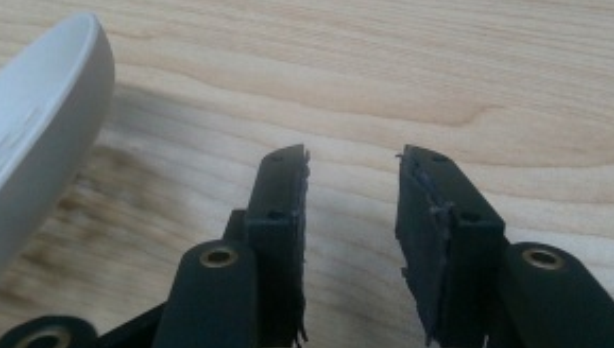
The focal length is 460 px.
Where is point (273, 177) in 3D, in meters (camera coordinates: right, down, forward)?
(-0.006, 0.001, 0.088)

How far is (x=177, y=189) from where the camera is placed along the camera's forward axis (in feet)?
0.475

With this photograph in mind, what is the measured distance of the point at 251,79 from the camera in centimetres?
17.1

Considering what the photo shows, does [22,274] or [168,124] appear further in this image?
[168,124]

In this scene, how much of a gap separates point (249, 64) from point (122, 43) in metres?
0.056

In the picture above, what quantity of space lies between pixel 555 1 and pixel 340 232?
0.140 metres

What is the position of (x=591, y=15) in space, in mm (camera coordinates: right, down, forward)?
(114, -63, 182)

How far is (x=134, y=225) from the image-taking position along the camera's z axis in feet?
0.454

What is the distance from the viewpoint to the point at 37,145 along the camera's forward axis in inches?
3.85

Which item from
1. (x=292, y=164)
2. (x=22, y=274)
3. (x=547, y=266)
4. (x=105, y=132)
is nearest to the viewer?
(x=547, y=266)

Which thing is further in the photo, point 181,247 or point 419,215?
point 181,247

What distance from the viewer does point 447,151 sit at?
14.8 centimetres

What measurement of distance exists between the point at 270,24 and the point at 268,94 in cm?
4.0

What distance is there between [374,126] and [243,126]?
1.76 inches

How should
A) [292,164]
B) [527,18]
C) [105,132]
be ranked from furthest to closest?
[527,18] > [105,132] > [292,164]

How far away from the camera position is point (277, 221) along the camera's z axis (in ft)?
0.244

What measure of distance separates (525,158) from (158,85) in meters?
0.131

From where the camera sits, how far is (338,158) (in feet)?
0.488

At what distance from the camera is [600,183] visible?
13.8 cm

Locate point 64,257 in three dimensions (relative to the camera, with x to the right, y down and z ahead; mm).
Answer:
(-70, 24, 133)

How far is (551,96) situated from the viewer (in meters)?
0.159

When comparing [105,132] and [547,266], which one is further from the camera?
[105,132]

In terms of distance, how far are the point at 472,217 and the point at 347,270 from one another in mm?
58
